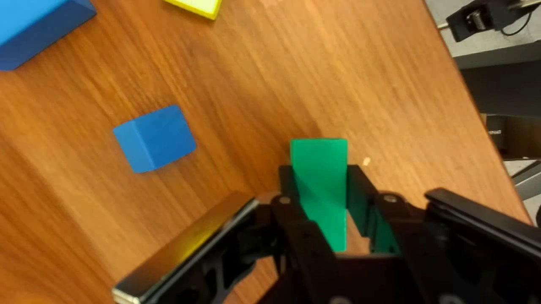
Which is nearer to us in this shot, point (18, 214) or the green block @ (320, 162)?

The green block @ (320, 162)

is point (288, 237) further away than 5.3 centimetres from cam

Yep

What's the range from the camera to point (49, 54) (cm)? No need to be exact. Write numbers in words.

Seventeen centimetres

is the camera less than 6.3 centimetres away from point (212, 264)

Nope

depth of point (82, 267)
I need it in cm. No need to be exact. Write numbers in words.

Nineteen centimetres

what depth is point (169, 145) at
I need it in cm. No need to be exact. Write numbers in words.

Seventeen centimetres

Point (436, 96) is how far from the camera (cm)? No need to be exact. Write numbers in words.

Eighteen centimetres

